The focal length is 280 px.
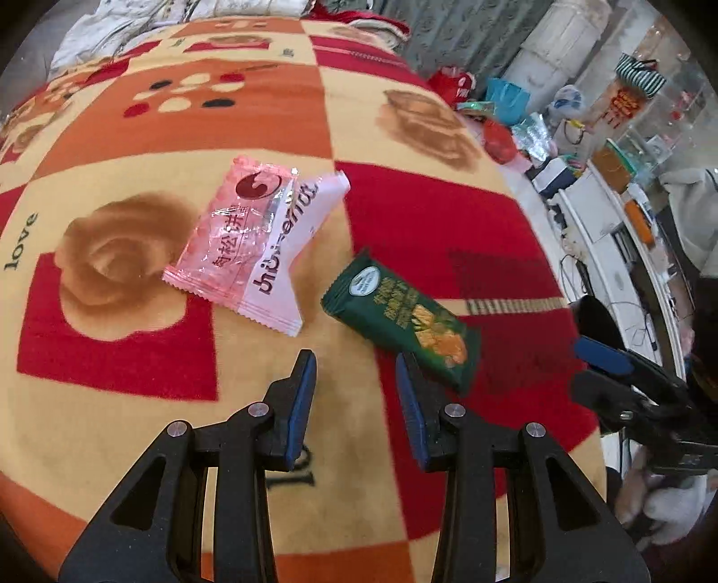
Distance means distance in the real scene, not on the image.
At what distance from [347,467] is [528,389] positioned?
14.1 cm

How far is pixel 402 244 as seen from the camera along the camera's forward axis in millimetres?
185

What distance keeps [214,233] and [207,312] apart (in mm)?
42

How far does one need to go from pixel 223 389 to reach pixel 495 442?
11.4 cm

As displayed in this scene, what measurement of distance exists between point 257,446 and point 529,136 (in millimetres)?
2171

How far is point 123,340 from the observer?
0.105 meters

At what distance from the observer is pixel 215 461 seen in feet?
0.210

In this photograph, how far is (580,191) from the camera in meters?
1.199

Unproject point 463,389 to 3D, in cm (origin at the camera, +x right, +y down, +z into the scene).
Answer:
(6.0, 5.3, 13.8)

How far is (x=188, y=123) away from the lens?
0.183m

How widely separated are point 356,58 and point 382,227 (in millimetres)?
427

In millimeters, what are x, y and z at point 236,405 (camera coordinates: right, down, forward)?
(-56, 52, 113)

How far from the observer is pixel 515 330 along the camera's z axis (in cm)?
18.5

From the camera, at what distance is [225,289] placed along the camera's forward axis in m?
0.125

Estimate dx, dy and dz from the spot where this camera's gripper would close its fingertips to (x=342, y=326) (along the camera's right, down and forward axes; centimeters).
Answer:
(-0.7, -1.7, 1.5)

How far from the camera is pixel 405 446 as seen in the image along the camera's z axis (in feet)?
0.413

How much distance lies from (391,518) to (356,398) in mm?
70

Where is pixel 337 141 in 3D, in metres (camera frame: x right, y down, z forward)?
(-0.016, -0.134, 0.219)

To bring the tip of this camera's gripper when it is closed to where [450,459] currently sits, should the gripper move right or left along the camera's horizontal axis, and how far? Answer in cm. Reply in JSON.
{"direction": "right", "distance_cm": 2.7}

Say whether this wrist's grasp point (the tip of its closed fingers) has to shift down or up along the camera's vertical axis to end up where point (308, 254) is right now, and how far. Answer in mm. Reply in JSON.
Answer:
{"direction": "up", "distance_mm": 58}

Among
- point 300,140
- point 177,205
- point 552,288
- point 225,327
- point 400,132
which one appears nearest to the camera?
point 225,327

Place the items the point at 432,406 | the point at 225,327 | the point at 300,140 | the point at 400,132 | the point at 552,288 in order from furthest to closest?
the point at 400,132 → the point at 552,288 → the point at 300,140 → the point at 225,327 → the point at 432,406

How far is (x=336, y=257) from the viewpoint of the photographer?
0.537 feet

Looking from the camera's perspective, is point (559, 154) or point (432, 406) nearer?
point (432, 406)

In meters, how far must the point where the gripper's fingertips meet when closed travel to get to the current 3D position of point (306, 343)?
0.027

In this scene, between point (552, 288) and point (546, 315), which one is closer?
point (546, 315)

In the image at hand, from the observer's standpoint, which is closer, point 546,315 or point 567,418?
point 567,418
